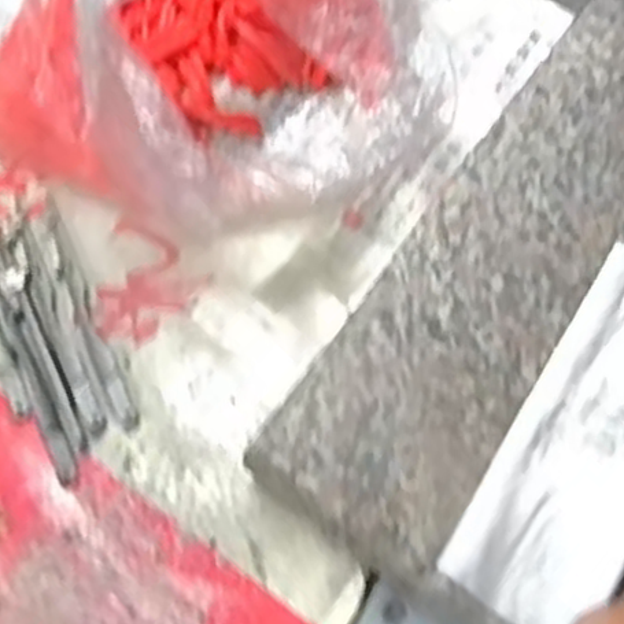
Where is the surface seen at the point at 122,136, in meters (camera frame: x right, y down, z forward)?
(-0.067, -0.064, 0.337)

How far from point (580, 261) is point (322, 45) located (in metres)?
0.14

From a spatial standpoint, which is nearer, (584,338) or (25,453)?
(584,338)

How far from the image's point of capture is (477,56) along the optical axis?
402mm

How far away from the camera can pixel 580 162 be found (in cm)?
34.9

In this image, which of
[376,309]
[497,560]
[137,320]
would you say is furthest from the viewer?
[137,320]

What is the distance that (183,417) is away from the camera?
14.18 inches

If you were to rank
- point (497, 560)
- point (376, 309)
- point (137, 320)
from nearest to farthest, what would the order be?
point (497, 560) → point (376, 309) → point (137, 320)

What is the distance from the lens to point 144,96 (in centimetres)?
32.6

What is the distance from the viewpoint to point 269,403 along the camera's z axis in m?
0.36

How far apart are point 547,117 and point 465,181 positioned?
0.04 meters

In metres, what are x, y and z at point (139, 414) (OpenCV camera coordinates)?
(-0.062, 0.036, 0.363)

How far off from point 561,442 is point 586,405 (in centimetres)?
1.7

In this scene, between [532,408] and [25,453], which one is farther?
[25,453]

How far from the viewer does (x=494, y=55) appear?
15.80 inches

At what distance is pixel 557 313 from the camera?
1.076 ft

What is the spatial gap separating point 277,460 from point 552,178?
0.15 m

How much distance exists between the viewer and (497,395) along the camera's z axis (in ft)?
1.05

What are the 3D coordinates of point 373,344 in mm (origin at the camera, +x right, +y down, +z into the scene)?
(23, 11, 335)

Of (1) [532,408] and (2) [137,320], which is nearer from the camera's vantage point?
(1) [532,408]

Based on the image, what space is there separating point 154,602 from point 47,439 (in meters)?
0.07

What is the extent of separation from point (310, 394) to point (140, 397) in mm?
71

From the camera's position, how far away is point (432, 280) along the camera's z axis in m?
0.34
